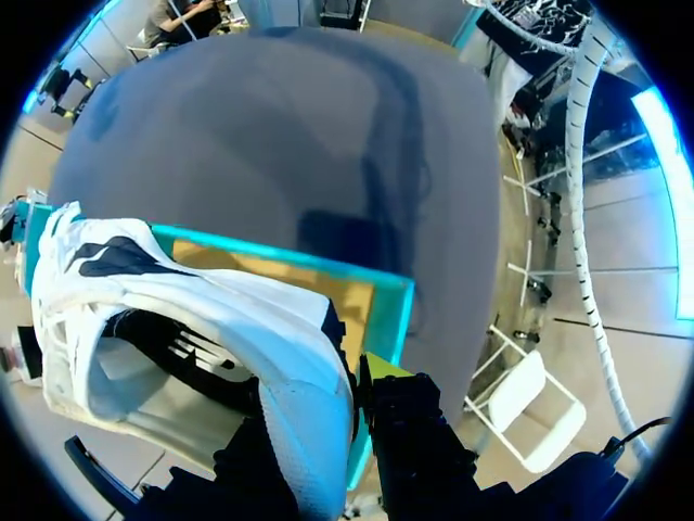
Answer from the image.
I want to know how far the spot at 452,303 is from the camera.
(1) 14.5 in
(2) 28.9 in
1
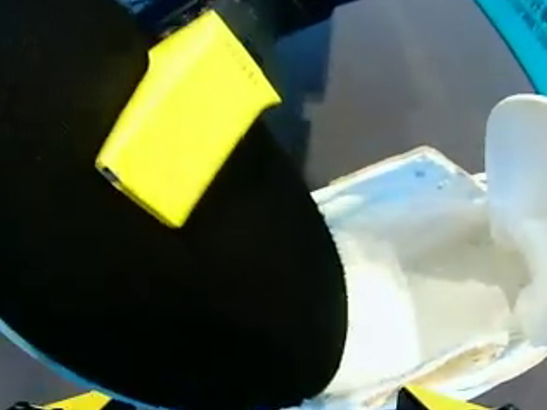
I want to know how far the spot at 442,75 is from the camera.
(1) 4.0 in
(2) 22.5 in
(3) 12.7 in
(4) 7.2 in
3
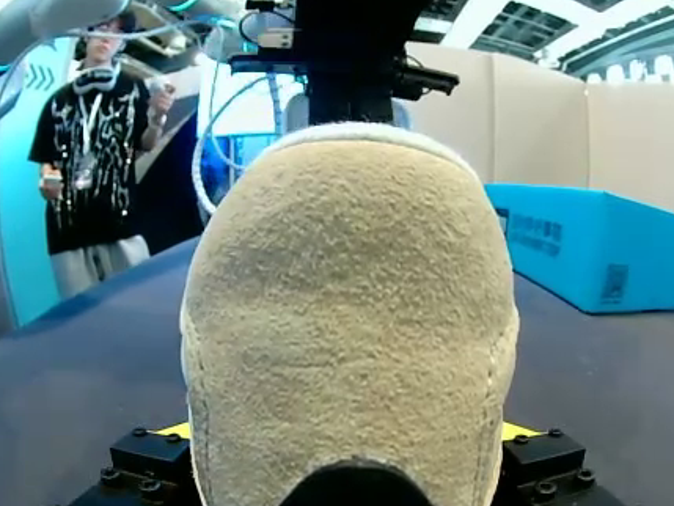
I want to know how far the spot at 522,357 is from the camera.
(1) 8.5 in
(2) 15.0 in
1
